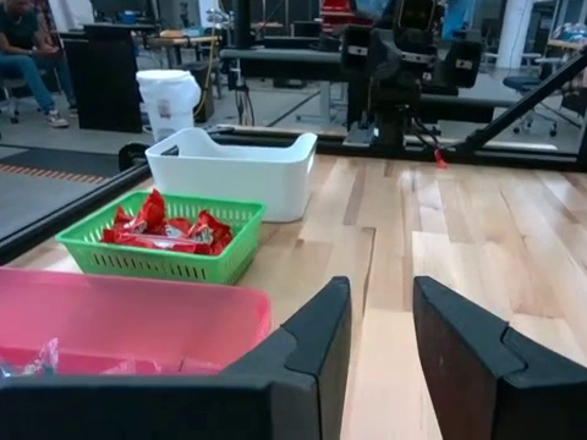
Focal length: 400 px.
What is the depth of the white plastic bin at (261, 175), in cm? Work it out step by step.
Actual size ≈ 18.3 cm
Edge pixels: (152, 171), (309, 178)
Size in pixels = √((309 − 152)² + (178 − 171)²) = 157 px
Depth = focal length × actual size / size in pixels = 400 × 18.3 / 157 = 46.6 cm
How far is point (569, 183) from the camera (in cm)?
64.7
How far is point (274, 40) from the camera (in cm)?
124.1
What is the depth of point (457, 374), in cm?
7.4
